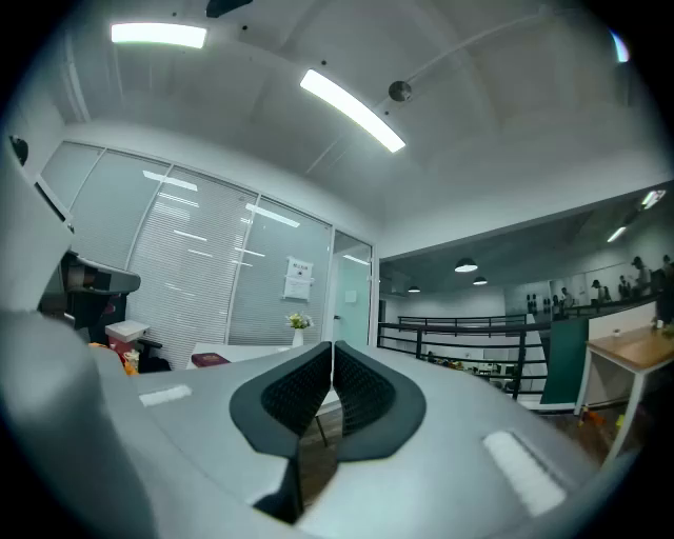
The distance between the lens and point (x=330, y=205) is 2272 mm.
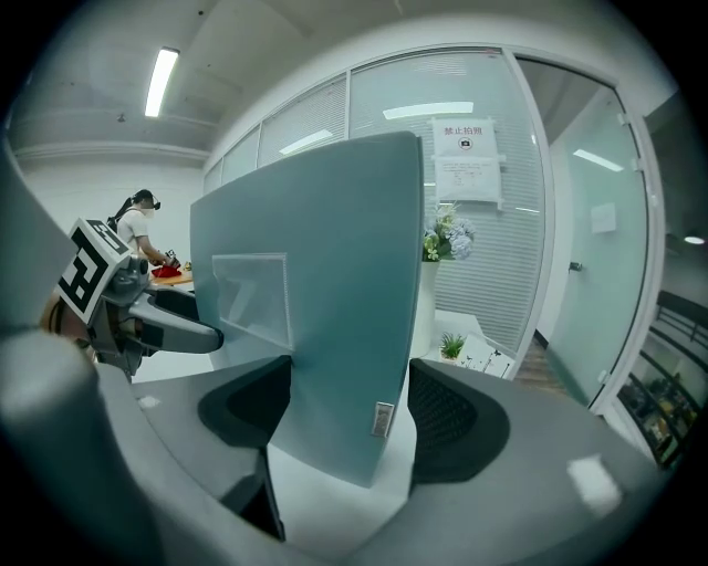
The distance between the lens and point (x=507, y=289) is 627 mm.
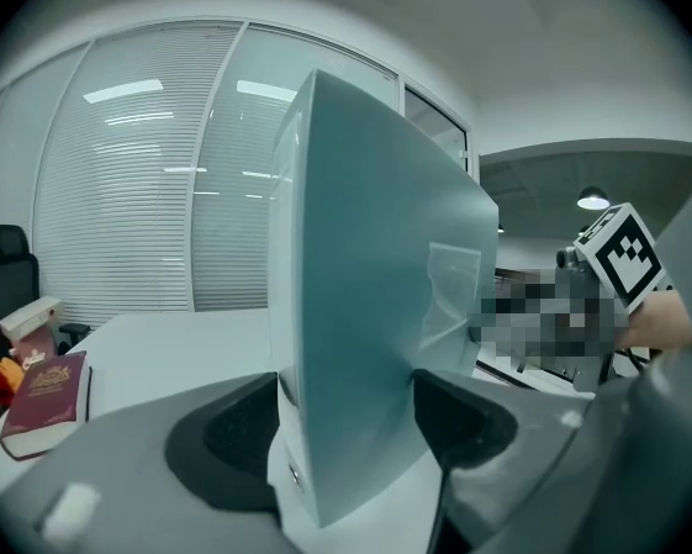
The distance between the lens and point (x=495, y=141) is 1270 mm.
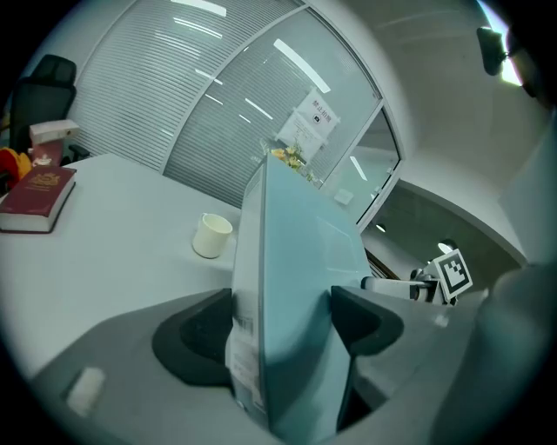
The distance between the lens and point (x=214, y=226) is 334 mm.
